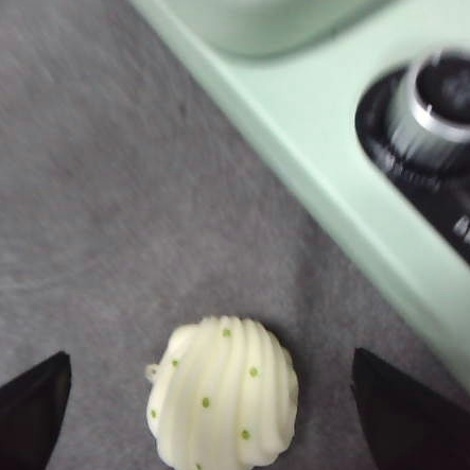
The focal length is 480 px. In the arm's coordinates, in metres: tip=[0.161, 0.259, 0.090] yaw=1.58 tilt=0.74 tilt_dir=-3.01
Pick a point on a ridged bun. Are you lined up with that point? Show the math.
Ridged bun: pixel (224, 398)
Going straight down, the gripper lands at: (226, 382)
Offset right in the picture: about -0.001 m
Offset up in the picture: about -0.005 m
Picture right, in the arm's axes = (cos(yaw), sin(yaw)) = (cos(1.58), sin(1.58)) = (-0.009, 1.000)
Picture up, in the arm's axes = (-sin(yaw), cos(yaw)) = (-1.000, -0.009)
Move = offset right * picture right + offset up * picture up = -0.001 * (-0.009, 1.000) + (-0.005) * (-1.000, -0.009) = (0.005, -0.001) m
New position = tip + move = (0.161, 0.259) + (0.005, -0.001) = (0.166, 0.258) m
Distance to move = sqrt(0.005^2 + (-0.001)^2) = 0.005 m
Lined up (within 0.02 m)? 0.005 < 0.02, so yes
